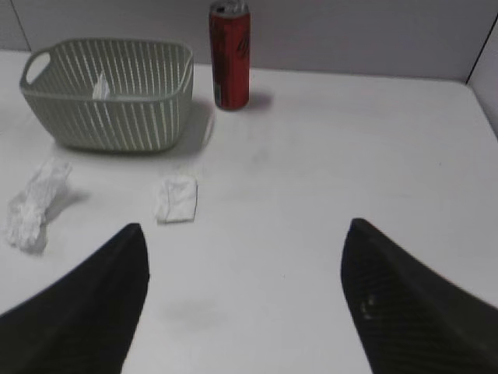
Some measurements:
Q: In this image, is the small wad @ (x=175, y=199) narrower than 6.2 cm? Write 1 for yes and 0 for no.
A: 1
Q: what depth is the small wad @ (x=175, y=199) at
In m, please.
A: 0.459 m
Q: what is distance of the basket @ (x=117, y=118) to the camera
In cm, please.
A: 46.5 cm
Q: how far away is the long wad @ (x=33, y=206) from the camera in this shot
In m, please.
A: 0.431 m
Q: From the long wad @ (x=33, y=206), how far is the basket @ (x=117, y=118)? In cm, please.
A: 13.7 cm
